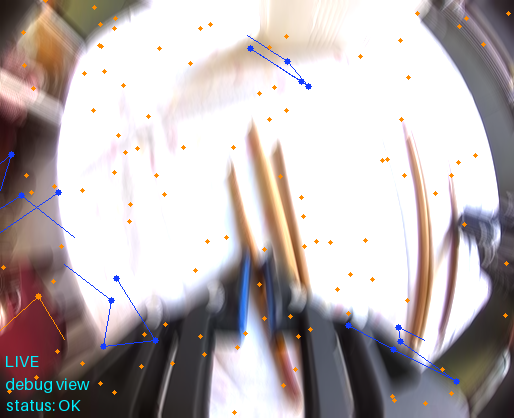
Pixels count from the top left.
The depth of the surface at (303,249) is 12.8 centimeters.
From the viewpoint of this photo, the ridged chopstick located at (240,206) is 12.9 centimeters away.
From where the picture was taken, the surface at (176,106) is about 13.1 centimeters away.
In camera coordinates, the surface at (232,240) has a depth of 12.9 centimeters.
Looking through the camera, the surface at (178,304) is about 12.8 centimeters away.
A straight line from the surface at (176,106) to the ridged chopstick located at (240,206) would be 9.5 centimeters long.
